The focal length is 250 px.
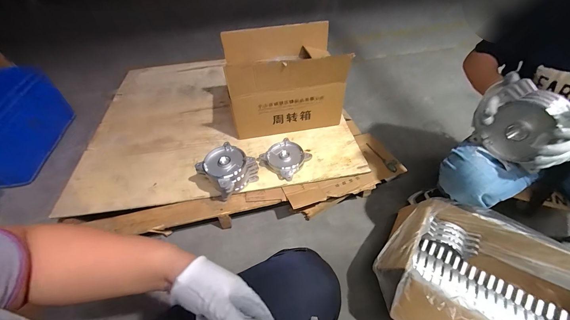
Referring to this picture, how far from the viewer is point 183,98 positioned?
1192mm

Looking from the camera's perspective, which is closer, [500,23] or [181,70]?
[500,23]

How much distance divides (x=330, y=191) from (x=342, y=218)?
124 mm

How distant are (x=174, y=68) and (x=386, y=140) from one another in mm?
1167

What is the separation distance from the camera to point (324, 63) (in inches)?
32.44

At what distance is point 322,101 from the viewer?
0.946m

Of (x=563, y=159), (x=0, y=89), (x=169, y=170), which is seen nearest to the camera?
(x=563, y=159)

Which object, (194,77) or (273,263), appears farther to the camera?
(194,77)

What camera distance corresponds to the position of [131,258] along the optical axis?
0.302m

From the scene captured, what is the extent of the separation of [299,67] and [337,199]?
462 mm

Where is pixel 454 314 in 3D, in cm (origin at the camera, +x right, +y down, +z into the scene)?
(32.9, 30.0, 49.0)

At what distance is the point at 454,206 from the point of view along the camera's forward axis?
2.181 feet

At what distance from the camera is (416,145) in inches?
43.66

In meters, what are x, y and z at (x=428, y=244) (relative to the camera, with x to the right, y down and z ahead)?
(0.382, 0.226, 0.675)

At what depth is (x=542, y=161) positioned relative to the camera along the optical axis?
500mm

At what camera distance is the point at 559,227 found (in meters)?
0.808

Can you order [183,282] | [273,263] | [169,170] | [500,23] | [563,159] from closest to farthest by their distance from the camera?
1. [183,282]
2. [273,263]
3. [563,159]
4. [500,23]
5. [169,170]

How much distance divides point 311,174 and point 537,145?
56.4cm

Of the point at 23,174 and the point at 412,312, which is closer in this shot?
the point at 412,312

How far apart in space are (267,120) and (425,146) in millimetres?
688

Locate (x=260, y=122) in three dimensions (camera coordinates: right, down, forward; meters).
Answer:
(-0.094, -0.143, 0.978)

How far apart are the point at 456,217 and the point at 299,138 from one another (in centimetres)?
58.6

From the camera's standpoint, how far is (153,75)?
1.345 meters
